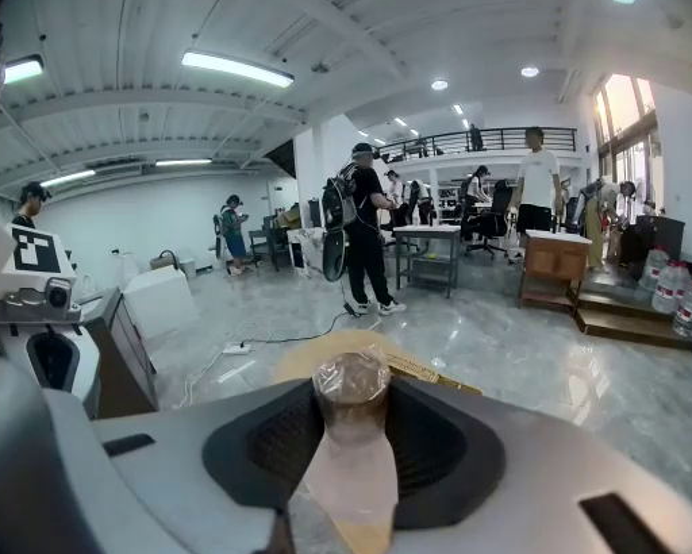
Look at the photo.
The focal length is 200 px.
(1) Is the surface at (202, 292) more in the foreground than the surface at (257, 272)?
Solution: yes
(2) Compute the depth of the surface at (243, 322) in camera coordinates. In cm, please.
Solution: I'd estimate 217 centimetres.
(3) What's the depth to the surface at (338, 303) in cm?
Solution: Maybe 248 centimetres.
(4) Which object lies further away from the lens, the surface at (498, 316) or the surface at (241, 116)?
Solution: I'd go with the surface at (241, 116).
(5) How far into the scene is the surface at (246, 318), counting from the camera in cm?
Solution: Roughly 226 centimetres.
